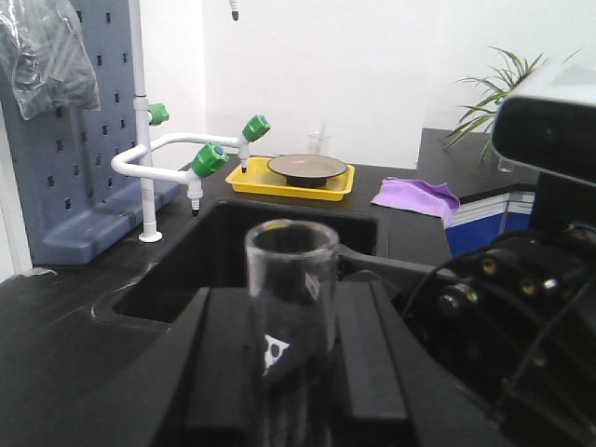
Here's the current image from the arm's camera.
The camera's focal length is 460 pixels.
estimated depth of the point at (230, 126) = 1.50m
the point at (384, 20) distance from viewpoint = 1.29m
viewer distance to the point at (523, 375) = 0.17m
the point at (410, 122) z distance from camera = 1.38m
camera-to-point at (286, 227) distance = 0.12m
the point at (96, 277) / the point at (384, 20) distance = 1.01m
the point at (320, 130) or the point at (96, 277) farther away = the point at (320, 130)
